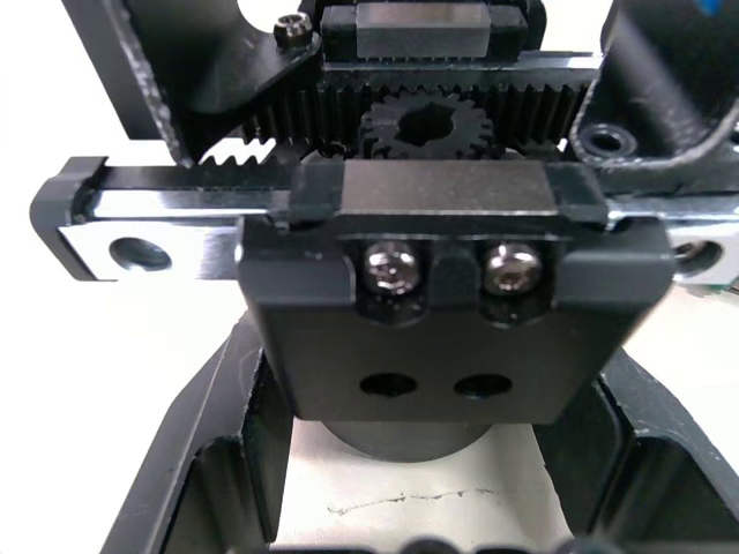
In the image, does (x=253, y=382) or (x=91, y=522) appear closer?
(x=253, y=382)

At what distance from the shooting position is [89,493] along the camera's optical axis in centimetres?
8.9

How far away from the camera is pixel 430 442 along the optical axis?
84 millimetres

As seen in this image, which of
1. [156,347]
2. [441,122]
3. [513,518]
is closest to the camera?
[441,122]

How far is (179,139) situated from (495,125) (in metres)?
0.04

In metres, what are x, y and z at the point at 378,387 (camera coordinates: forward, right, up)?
(0.055, 0.001, -0.013)

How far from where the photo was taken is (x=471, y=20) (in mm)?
62

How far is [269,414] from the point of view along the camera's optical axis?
67 mm

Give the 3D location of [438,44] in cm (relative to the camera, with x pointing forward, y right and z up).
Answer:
(6.3, 1.0, 3.2)

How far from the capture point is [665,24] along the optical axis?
0.142 feet

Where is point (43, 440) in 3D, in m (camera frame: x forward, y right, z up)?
(0.096, -0.069, -0.035)

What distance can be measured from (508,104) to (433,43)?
0.045 feet

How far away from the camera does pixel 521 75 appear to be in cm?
6.4

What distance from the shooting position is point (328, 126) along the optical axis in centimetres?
6.7

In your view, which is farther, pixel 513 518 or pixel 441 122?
pixel 513 518

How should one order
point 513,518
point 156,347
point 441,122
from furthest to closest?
point 156,347
point 513,518
point 441,122

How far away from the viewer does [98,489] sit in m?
0.09

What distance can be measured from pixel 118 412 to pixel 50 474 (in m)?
0.02

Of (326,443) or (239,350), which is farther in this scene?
(326,443)

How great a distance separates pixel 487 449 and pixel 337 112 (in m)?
0.07

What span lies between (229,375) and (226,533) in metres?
0.02

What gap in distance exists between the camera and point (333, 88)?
64 millimetres
